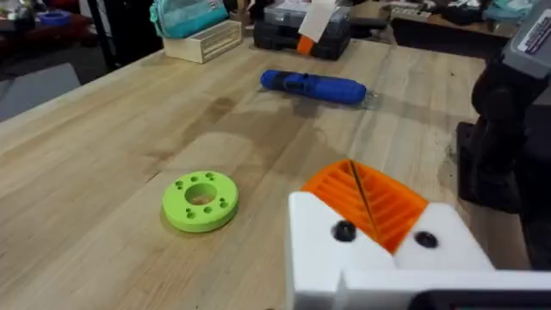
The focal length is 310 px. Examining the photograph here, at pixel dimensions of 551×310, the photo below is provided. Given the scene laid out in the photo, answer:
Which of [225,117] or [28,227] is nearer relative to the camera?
[28,227]

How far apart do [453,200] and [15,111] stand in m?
1.56

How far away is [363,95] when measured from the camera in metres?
0.58

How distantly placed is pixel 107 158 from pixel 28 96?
3.812 ft

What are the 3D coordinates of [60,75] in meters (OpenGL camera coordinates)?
(-0.911, 0.355, -1.344)

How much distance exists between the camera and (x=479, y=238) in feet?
1.19

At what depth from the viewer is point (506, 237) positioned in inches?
14.36

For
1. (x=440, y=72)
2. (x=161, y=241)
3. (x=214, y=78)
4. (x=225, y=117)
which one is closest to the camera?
(x=161, y=241)

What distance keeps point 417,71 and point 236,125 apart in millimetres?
481

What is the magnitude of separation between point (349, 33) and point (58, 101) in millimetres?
696

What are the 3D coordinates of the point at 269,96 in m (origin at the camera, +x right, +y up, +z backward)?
(-0.006, 0.121, -0.620)

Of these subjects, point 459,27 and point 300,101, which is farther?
point 459,27

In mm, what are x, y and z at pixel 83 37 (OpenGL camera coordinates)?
(-1865, 1184, -3076)

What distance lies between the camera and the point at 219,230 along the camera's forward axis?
1.173 ft

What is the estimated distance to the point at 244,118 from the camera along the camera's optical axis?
0.56 m

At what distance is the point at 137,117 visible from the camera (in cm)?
54.4

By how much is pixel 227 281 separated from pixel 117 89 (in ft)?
1.61

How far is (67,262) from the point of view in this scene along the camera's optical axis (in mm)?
320

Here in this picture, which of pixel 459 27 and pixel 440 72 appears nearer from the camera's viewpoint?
pixel 440 72

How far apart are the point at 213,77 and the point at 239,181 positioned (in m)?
0.34

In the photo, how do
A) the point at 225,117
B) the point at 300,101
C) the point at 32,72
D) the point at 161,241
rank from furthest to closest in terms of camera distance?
the point at 32,72 → the point at 300,101 → the point at 225,117 → the point at 161,241

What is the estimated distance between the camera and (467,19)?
144.3 centimetres

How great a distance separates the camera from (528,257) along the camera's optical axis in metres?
0.34
